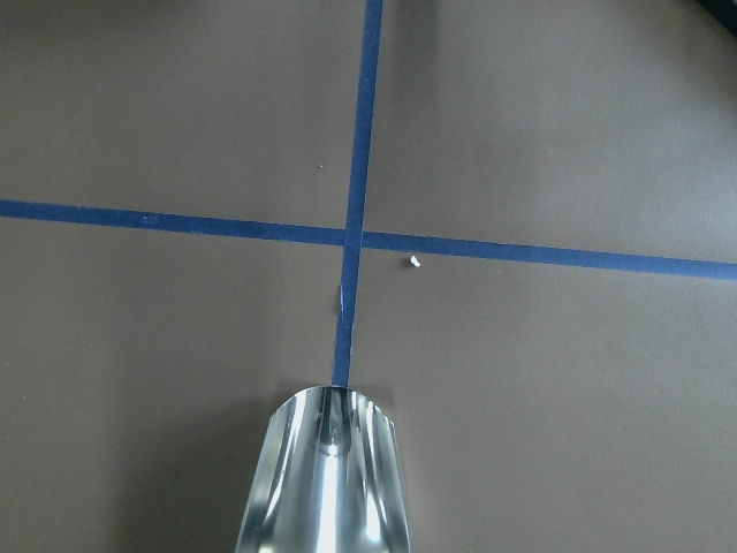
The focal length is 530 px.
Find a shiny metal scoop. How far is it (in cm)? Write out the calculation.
Location: (326, 489)
Endpoints: (256, 470), (399, 470)
Span in pixels = 399 − 256 = 143 px
Real span ≈ 8.2 cm
Distance from the camera = focal length × real span ÷ span in pixels = 530 × 8.2 ÷ 143 = 30.4 cm
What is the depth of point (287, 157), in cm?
31.6
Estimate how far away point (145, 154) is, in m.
0.31
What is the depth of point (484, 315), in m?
0.32
